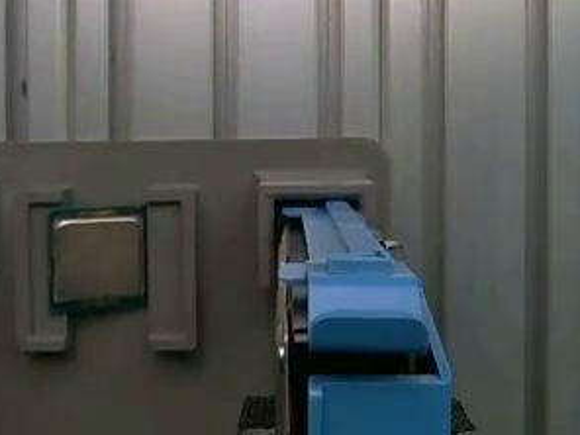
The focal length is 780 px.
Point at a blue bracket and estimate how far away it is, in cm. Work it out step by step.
Position in the image: (381, 428)
Edge pixels: (308, 389), (448, 374)
Span in pixels = sqrt((448 - 308)**2 + (389 - 374)**2) = 141 px
True span ~ 2.1 cm
Depth = focal length * true span / span in pixels = 780 * 2.1 / 141 = 11.6 cm
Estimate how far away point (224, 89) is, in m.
0.300
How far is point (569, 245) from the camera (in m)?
0.300
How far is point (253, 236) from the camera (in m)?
0.289
